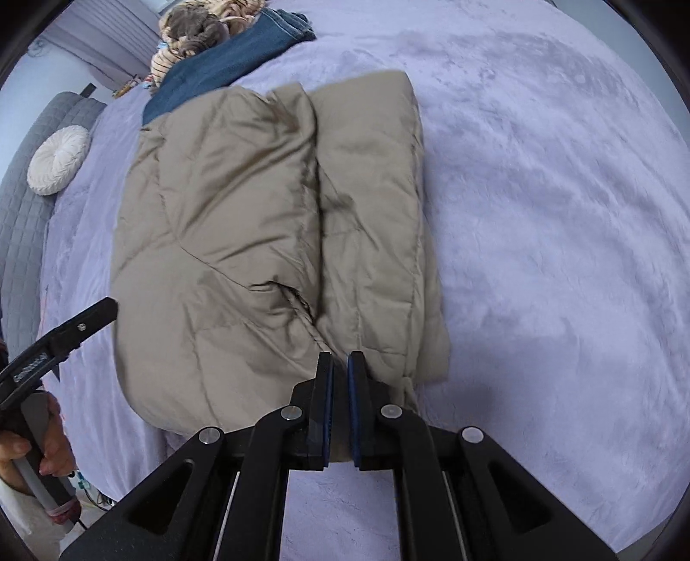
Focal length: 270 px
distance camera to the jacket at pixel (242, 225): 11.4 centimetres
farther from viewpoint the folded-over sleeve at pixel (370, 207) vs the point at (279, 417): the folded-over sleeve at pixel (370, 207)
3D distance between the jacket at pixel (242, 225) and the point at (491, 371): 15.3 centimetres
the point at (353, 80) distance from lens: 13.0 centimetres
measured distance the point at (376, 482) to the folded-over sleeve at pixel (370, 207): 15.9 centimetres
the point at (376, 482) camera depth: 13.6 centimetres
